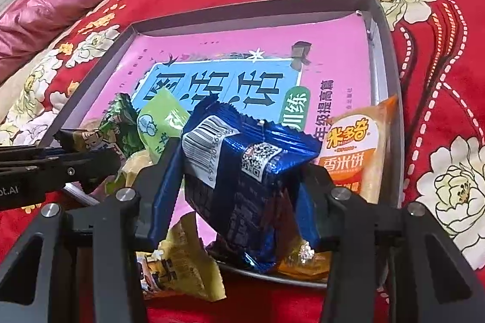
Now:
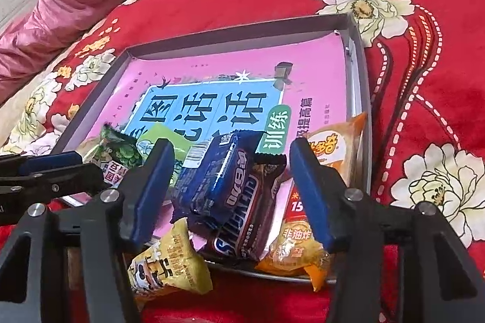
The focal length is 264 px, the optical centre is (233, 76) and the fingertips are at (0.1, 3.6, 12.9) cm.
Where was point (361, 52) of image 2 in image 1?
[387, 34]
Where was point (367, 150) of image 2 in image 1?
[398, 139]
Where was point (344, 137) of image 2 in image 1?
[376, 122]
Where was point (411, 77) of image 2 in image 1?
[438, 64]
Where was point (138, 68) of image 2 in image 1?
[143, 44]
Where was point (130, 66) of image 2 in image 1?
[135, 42]
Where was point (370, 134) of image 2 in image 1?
[401, 120]
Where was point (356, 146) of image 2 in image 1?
[387, 133]
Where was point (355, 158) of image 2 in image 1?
[386, 146]
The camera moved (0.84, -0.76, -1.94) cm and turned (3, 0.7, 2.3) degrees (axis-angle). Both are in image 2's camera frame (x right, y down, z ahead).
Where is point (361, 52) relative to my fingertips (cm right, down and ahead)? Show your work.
Same point in image 1: (387, 34)
Lens distortion: too large to triangulate
Depth ≈ 18.7 cm
Right of the camera ≈ 9.9 cm
Down from the camera ≈ -1.8 cm
Offset = (right, down, depth) - fingertips = (9.9, -1.8, 18.7) - (0.1, 3.6, 12.9) = (9.8, -5.4, 5.8) cm
If I closed now, would that point be between the fingertips? no
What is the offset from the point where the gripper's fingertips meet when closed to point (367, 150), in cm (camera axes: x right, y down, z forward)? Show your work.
Same point in image 1: (398, 139)
Lens distortion: too large to triangulate
Depth ≈ 13.0 cm
Right of the camera ≈ 7.5 cm
Down from the camera ≈ 4.2 cm
Offset = (right, down, depth) - fingertips = (7.5, 4.2, 13.0) - (0.1, 3.6, 12.9) = (7.4, 0.6, 0.1) cm
If I closed now, would that point be between the fingertips? no
